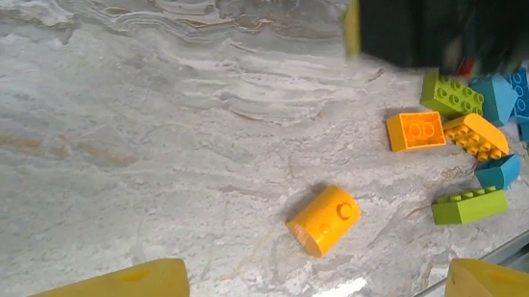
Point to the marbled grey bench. [144, 99]
